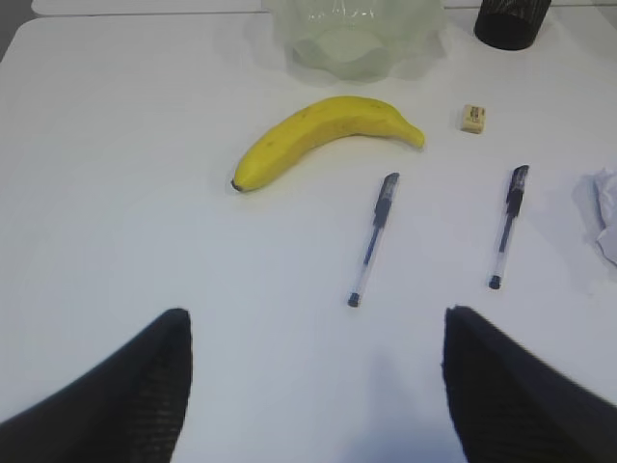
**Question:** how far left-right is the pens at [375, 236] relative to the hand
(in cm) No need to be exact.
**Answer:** About 5 centimeters to the right.

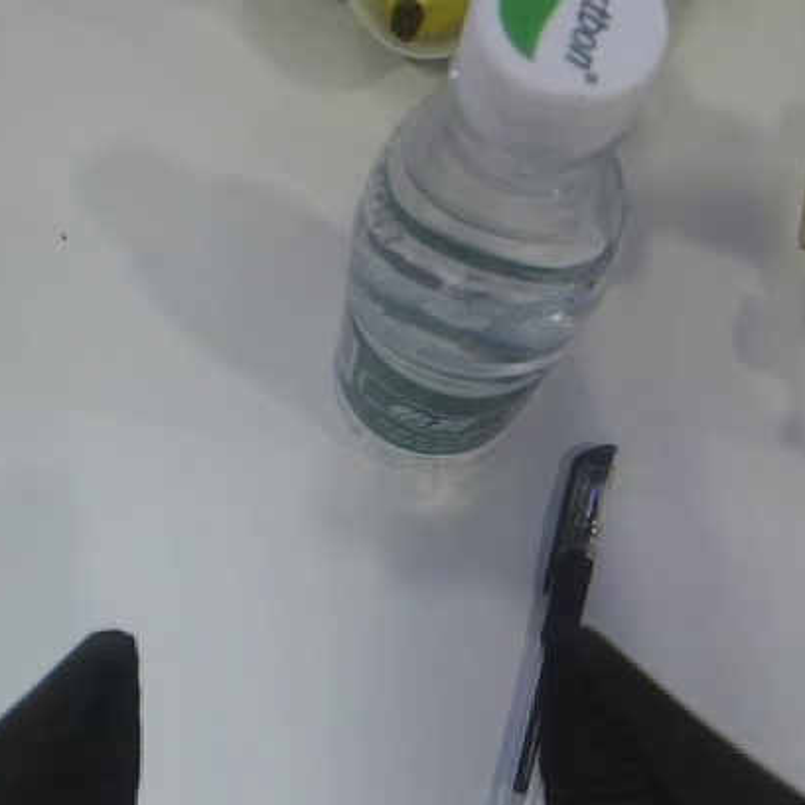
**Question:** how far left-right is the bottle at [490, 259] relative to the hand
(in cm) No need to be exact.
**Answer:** About 3 centimeters to the right.

